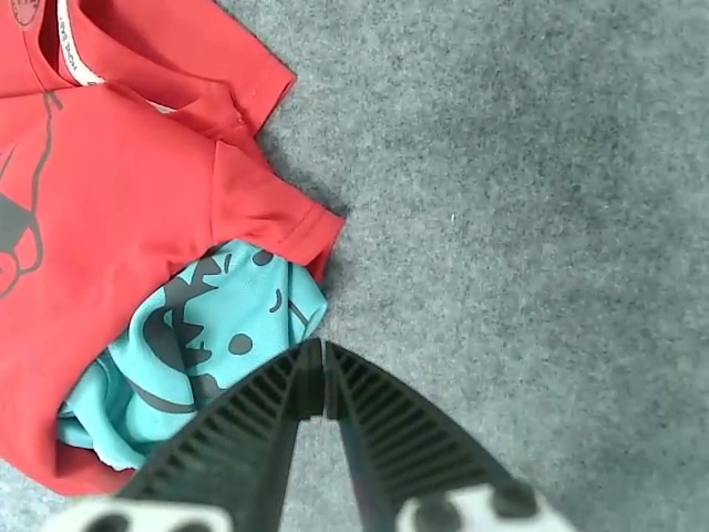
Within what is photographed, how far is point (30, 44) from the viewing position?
23.5 cm

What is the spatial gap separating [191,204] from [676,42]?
0.757 feet

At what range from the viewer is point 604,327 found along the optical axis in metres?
0.25

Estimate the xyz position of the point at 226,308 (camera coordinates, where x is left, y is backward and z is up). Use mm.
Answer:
(56, -223, -18)

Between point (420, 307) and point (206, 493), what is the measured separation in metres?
0.19

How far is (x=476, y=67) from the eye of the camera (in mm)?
238

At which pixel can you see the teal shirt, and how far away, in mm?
(212, 345), 220 mm

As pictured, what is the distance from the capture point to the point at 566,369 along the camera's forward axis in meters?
0.25

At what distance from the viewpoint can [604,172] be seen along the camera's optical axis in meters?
0.24

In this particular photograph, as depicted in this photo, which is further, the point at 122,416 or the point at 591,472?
the point at 591,472

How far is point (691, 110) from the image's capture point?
23.2 centimetres

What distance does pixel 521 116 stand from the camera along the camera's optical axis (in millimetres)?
239

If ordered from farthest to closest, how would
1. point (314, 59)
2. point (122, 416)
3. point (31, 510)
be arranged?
point (31, 510) → point (314, 59) → point (122, 416)

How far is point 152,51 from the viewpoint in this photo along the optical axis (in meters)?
0.24

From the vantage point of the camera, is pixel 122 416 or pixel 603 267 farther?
pixel 603 267

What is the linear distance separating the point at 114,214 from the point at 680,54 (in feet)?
0.86

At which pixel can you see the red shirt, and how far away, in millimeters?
(123, 212), 212 millimeters

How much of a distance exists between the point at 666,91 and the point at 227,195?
0.676 ft

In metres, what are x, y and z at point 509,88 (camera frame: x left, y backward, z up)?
(-0.074, -0.238, 0.085)
